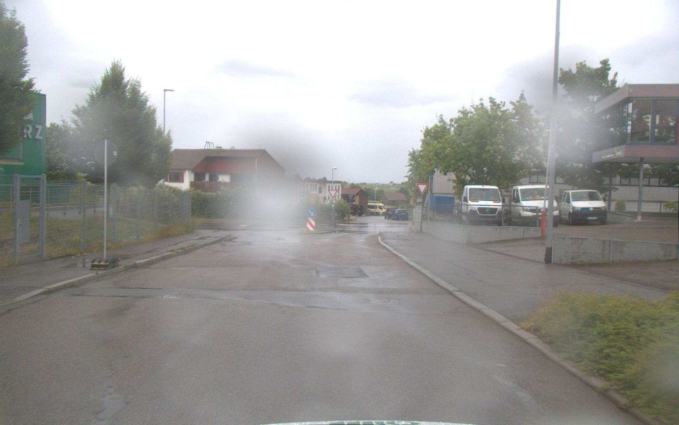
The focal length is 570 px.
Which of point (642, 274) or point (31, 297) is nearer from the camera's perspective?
point (31, 297)

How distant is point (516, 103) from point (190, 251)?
2841 cm

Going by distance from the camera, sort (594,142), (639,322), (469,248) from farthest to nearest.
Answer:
(594,142)
(469,248)
(639,322)

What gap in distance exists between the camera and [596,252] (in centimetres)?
1489

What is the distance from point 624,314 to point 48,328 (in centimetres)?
690

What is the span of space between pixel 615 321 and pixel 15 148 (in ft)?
62.0

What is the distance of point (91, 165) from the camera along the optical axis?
2727cm

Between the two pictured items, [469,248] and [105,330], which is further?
[469,248]

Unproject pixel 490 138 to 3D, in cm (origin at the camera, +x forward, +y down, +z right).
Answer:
(3715, -435, 947)

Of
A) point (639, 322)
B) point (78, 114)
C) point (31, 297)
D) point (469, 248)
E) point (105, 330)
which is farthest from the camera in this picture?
point (78, 114)

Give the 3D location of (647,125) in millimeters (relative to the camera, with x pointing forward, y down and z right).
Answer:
(30461, -4239, 16127)

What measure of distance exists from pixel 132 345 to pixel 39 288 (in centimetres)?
515

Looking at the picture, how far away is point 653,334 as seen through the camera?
521 cm

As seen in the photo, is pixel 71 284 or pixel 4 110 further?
pixel 4 110

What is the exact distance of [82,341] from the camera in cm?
663

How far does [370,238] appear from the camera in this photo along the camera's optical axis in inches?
1206

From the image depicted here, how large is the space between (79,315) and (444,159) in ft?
104

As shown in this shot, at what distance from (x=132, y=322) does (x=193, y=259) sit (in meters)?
9.84

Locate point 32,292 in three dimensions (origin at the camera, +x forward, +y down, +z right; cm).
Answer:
(1014, 141, -556)

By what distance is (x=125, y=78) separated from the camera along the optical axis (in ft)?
90.9

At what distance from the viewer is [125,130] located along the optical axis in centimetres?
2693

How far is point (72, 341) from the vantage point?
6.64m

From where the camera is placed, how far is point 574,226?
2924 cm
